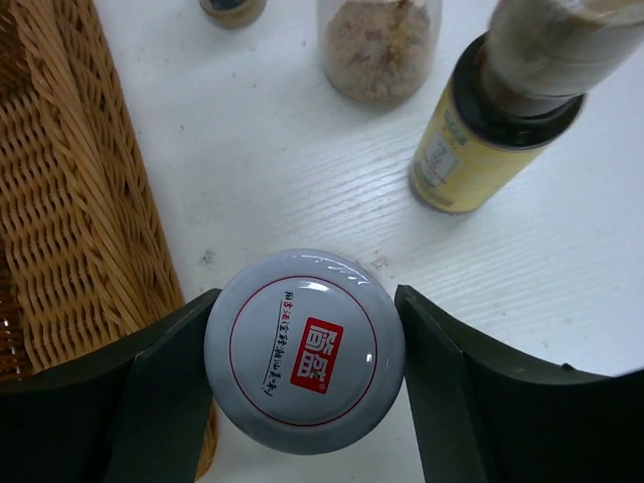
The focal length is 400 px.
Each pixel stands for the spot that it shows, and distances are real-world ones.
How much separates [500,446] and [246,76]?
226 mm

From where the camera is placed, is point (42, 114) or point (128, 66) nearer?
point (42, 114)

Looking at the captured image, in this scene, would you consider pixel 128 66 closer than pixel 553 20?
No

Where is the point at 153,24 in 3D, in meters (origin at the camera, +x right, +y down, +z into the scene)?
(-0.105, -0.136, 0.242)

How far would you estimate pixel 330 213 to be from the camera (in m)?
0.218

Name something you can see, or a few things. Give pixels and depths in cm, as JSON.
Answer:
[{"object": "white-lidded jar", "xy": [304, 347], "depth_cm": 10.5}, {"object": "yellow-labelled bottle", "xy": [458, 166], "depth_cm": 13.9}]

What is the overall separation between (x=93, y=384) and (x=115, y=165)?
167mm

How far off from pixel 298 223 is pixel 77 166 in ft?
0.354

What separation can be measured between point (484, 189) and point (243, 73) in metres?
0.156

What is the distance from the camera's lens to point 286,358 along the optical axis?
10.5 cm

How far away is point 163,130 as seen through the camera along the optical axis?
235mm

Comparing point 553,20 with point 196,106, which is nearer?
point 553,20

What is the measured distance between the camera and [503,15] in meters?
0.081

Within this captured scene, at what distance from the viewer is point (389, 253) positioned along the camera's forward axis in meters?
0.213

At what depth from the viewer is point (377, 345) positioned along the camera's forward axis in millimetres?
106

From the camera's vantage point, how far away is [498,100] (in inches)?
3.86

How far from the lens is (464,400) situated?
0.077 metres

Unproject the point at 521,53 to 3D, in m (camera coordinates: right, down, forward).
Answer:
(0.040, -0.039, 0.079)
